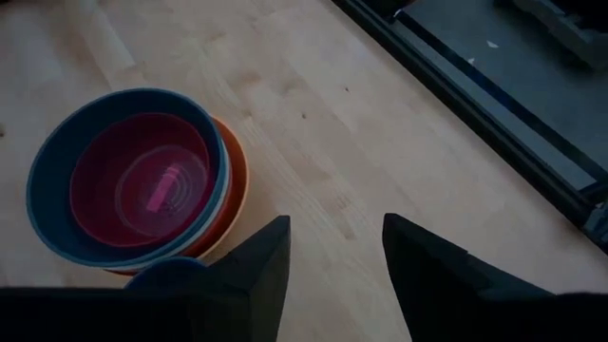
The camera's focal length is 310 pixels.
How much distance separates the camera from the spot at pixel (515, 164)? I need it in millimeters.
360
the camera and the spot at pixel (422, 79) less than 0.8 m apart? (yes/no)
yes
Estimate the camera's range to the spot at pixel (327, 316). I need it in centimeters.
29.1
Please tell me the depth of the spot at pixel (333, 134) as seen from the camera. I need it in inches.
14.9
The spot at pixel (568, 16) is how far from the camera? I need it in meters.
1.641
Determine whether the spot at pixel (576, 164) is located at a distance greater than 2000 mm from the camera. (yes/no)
no
